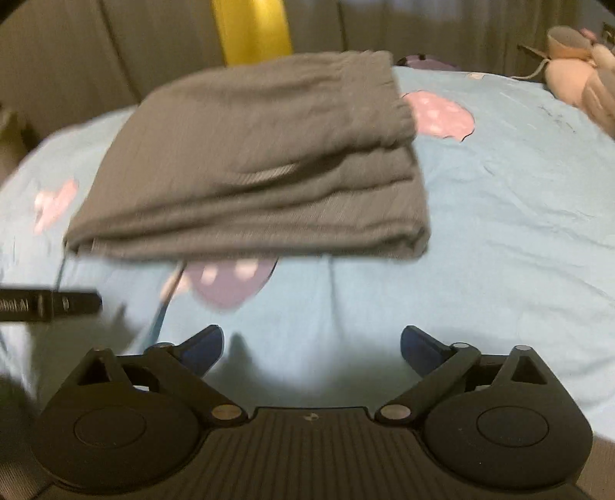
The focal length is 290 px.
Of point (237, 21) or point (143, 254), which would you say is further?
point (237, 21)

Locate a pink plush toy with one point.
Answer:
(576, 73)

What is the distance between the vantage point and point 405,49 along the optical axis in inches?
36.67

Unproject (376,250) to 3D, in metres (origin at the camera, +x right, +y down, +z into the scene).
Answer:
(0.046, -0.008, 0.198)

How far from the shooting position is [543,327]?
15.0 cm

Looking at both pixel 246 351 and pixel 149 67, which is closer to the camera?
pixel 246 351

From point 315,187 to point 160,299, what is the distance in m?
0.144

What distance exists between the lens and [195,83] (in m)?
0.273

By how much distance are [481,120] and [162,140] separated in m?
0.377

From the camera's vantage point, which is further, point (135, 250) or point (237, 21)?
point (237, 21)

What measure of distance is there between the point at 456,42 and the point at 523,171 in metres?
1.148

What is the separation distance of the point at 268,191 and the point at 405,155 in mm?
102

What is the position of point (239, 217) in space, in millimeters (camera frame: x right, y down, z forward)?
(-50, -31, 195)

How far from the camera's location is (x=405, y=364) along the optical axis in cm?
15.7

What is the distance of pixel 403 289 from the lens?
0.185 metres

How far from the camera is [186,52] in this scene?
85.8 centimetres

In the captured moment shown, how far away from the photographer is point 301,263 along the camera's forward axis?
0.204 meters

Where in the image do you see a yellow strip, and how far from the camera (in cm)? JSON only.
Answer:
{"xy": [250, 30], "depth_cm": 83.1}

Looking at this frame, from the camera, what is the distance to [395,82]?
20.3 centimetres
